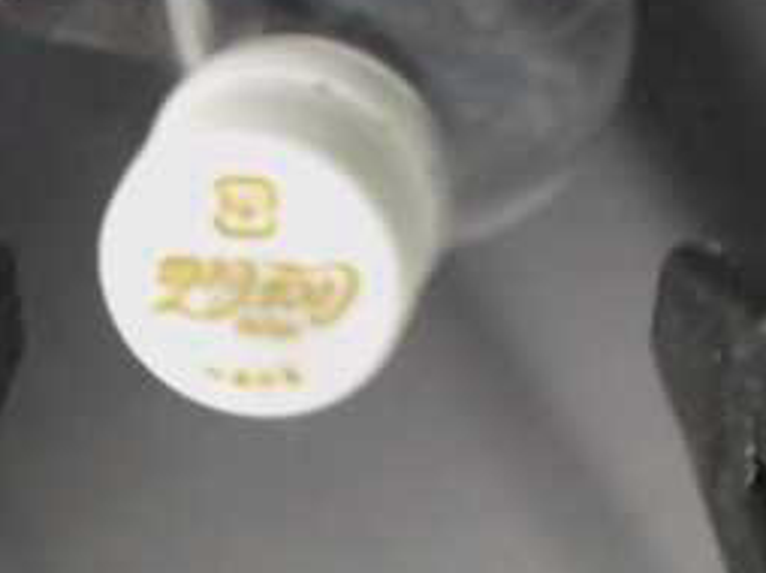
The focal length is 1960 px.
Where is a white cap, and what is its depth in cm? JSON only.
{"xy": [278, 215], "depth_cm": 18.1}
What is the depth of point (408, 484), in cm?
41.6
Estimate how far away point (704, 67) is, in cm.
36.1
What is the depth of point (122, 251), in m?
0.186
